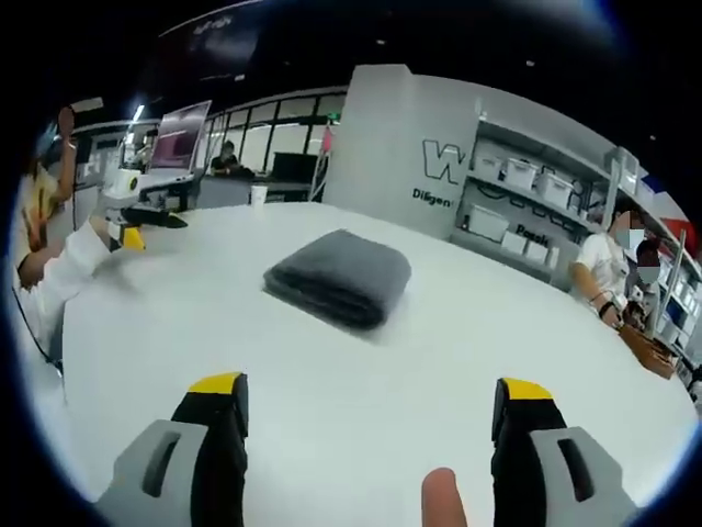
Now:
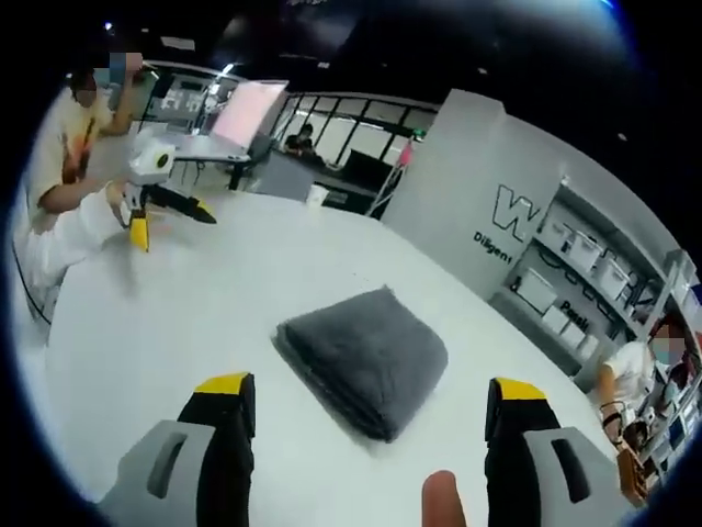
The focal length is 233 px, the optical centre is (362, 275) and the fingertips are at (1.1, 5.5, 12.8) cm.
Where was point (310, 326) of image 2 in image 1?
[290, 261]
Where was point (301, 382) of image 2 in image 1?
[295, 309]
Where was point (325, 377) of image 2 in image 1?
[314, 292]
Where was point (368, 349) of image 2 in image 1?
[340, 263]
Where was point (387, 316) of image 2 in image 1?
[349, 244]
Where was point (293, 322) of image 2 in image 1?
[276, 266]
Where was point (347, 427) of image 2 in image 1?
[341, 326]
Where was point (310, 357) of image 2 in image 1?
[297, 281]
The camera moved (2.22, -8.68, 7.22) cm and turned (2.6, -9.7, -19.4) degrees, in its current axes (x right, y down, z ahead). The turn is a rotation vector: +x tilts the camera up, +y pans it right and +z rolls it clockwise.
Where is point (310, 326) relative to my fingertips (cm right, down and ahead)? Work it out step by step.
Match in image 1: (290, 261)
Lens distortion: small
Without the rotation = (290, 261) rotated by (-2.6, 9.7, 19.4) degrees = (337, 256)
Shift in y = 256 − 326 = -70 px
Pixels from centre = 256 − 275 = -19 px
Depth = (focal length × move down − pixels from centre × move ahead) ÷ shift = (233 × (-8.68) − (-19) × 7.22) ÷ (-70) = (-2022.44 − (-137.18)) ÷ (-70) = -1885.26 ÷ (-70) = 26.9 cm
Right of the camera ≈ -6.2 cm
Down from the camera ≈ 6.1 cm
Offset = (right, down, depth) − fingertips = (-6.2, 6.1, 26.9) − (1.1, 5.5, 12.8) = (-7.3, 0.6, 14.1) cm
Between the fingers? no
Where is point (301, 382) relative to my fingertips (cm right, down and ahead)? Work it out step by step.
Match in image 1: (295, 309)
Lens distortion: too large to triangulate
Depth by eye ≈ 24.3 cm
Right of the camera ≈ -7.1 cm
Down from the camera ≈ 12.4 cm
Offset = (right, down, depth) − fingertips = (-7.1, 12.4, 24.3) − (1.1, 5.5, 12.8) = (-8.2, 6.9, 11.5) cm
Between the fingers? no
